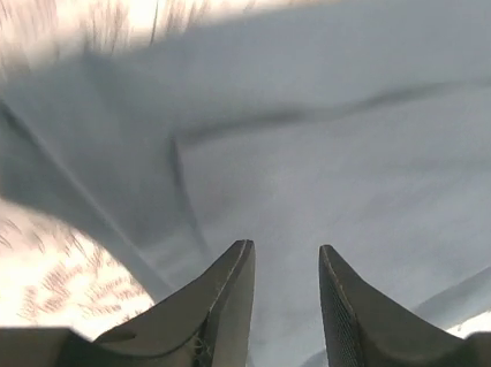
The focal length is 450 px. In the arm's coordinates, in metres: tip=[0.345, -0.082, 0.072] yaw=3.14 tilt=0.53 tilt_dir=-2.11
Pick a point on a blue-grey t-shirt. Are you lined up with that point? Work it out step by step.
Blue-grey t-shirt: pixel (423, 136)
Spot straight below the gripper: (251, 193)
Offset right in the picture ≈ 0.080 m
Offset up in the picture ≈ 0.019 m
Picture right, in the arm's axes = (cos(yaw), sin(yaw)) = (cos(3.14), sin(3.14)) = (-1.000, 0.002)
Picture up, in the arm's axes = (-sin(yaw), cos(yaw)) = (-0.002, -1.000)
Move = offset right × picture right + offset up × picture up = 0.080 × (-1.000, 0.002) + 0.019 × (-0.002, -1.000) = (-0.080, -0.019) m
New position = tip + move = (0.345, -0.082) + (-0.080, -0.019) = (0.265, -0.101) m
Length of the move = √((-0.080)² + (-0.019)²) = 0.082 m
Lined up (within 0.02 m)? 0.082 ≥ 0.02, so no
